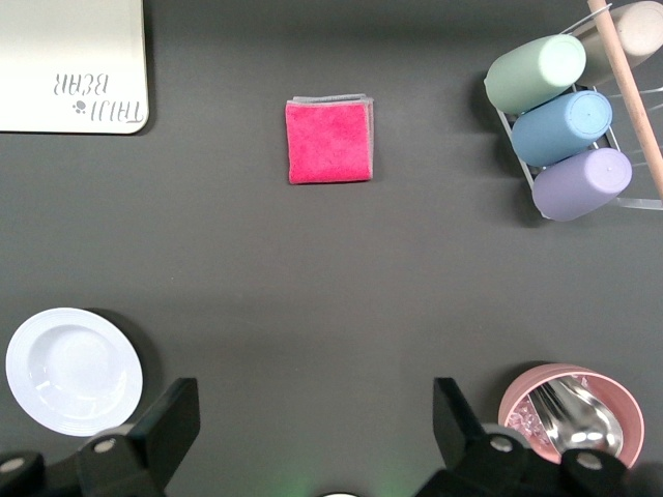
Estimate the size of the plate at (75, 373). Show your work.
Physical span ≈ 22.3 cm
Opposite edges: (24, 322), (123, 422)
Span in the image = √((123 − 24)² + (422 − 322)²) = 141 px
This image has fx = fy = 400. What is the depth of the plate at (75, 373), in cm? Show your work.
Distance = focal length × physical span ÷ span in the image = 400 × 22.3 ÷ 141 = 63.3 cm
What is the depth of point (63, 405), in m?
0.662
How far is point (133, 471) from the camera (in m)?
0.089
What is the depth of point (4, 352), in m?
0.670
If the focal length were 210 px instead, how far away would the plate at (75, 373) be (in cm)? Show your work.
Distance = focal length × physical span ÷ span in the image = 210 × 22.3 ÷ 141 = 33.2 cm
